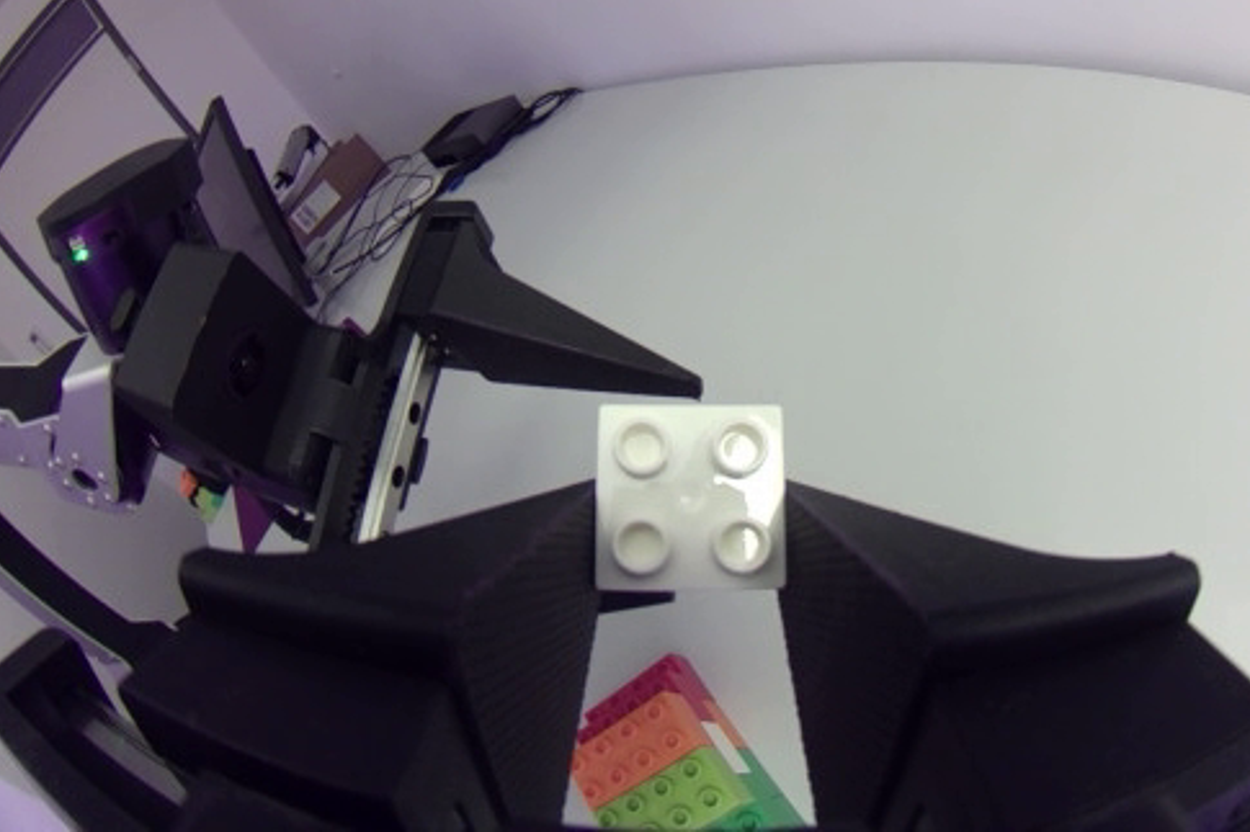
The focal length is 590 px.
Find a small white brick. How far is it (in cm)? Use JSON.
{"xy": [689, 459], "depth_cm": 9.7}
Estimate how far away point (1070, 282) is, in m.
0.313
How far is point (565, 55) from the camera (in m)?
0.888
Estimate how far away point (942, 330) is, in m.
0.339
